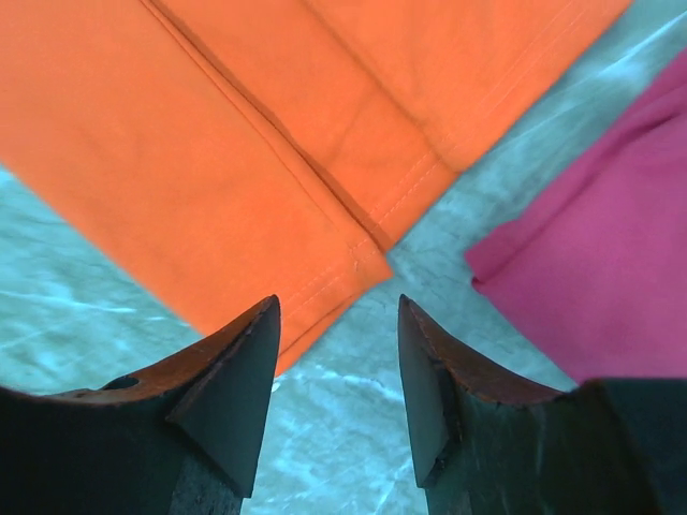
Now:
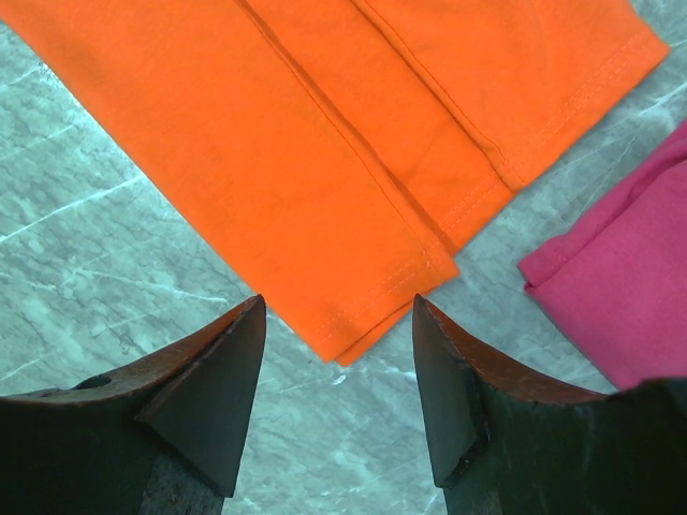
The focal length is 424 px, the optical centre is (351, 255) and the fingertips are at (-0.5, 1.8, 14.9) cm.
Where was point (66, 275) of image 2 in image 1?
out of view
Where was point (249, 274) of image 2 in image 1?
[153, 280]
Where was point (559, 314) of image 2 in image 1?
[511, 308]
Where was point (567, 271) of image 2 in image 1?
[517, 262]
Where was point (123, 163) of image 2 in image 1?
out of view
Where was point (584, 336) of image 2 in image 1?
[538, 330]
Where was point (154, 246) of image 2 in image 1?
[38, 254]
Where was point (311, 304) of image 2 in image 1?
[228, 312]
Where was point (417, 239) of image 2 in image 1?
[341, 236]
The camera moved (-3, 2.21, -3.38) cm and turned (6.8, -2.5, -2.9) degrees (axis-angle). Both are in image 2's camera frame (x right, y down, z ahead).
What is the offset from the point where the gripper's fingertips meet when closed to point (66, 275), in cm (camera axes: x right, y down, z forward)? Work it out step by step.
Same point in image 1: out of view, so can't triangulate
Estimated depth ~ 25.3 cm
Right of the camera ~ -17.3 cm
Down from the camera ~ 1.2 cm
From the fingertips = (right, down, depth) - fingertips = (-17.3, 1.2, 25.3) - (-0.5, 1.8, 14.9) = (-16.8, -0.6, 10.4) cm
Would the fingertips close on that exact spot? no
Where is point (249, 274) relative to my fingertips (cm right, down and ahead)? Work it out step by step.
Same point in image 1: (153, 280)
Lens distortion: small
Without the rotation = (153, 280) rotated by (-6.8, 2.5, 2.9) degrees = (171, 321)
Disparity in x = 171 - 249 = -78 px
Pixels from centre = 171 - 351 = -180 px
Depth = (focal length * move right - pixels from centre * move ahead) / disparity = (424 * (-3) - (-180) * (-3.38)) / (-78) = (-1272 - 608.4) / (-78) = -1880.4 / (-78) = 24.1 cm
Right of the camera = (x - centre x) * depth / focal length = (249 - 351) * 24.1 / 424 = -5.8 cm
Down from the camera = (y - centre y) * depth / focal length = (274 - 255) * 24.1 / 424 = 1.1 cm
From the fingertips = (right, down, depth) - fingertips = (-5.8, 1.1, 24.1) - (-0.5, 1.8, 14.9) = (-5.3, -0.7, 9.2) cm
Would the fingertips close on that exact spot? no
